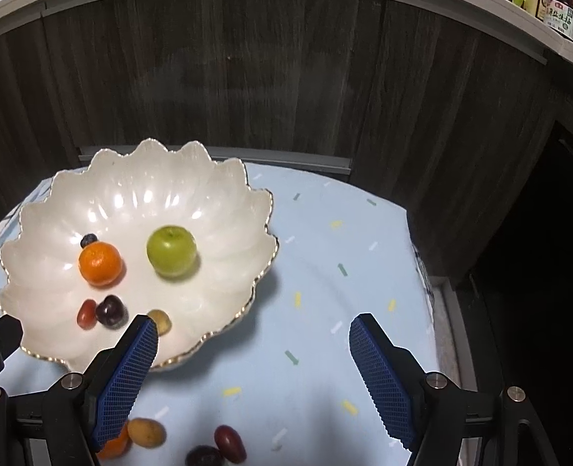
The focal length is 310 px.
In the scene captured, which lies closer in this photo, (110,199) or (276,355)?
(276,355)

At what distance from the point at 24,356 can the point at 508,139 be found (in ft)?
2.749

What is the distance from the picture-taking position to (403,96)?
465mm

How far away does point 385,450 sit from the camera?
19.4 cm

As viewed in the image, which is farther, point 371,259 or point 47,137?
point 47,137

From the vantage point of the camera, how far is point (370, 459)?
0.189 meters

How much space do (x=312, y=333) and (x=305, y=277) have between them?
0.063m

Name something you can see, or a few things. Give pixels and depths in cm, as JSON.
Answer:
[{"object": "white scalloped bowl", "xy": [228, 205], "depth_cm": 32.5}, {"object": "yellow-brown fruit", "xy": [146, 432], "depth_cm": 17.3}, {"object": "green apple", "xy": [171, 251], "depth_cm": 26.5}, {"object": "red grape", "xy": [230, 443], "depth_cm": 18.4}, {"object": "dark cherry", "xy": [204, 462], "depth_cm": 16.6}]

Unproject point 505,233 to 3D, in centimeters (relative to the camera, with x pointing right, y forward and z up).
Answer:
(51.7, 58.8, -0.1)

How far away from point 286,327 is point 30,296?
0.253 m

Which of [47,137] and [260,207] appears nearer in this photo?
[260,207]

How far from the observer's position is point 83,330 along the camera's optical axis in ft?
0.761

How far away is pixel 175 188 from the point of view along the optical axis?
34.6cm

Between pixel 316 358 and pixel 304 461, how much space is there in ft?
0.299

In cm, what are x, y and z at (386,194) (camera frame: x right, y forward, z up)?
(21.3, 62.2, 8.0)

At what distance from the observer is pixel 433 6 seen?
34.1 centimetres

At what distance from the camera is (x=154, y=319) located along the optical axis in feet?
0.780

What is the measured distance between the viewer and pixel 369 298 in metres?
0.298
